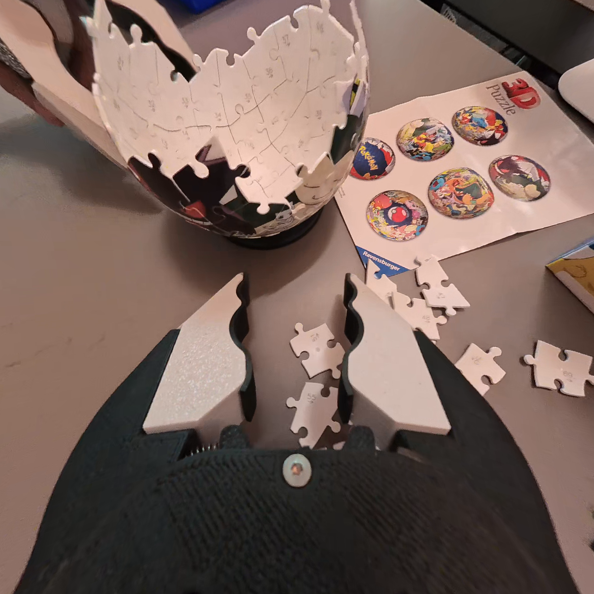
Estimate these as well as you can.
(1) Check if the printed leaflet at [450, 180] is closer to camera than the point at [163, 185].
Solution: no
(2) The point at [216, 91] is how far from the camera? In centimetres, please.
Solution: Depth: 16.3 centimetres.
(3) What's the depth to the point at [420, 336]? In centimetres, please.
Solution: About 8.9 centimetres.
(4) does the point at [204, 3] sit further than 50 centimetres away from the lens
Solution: no
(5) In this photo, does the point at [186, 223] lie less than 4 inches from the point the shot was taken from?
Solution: no
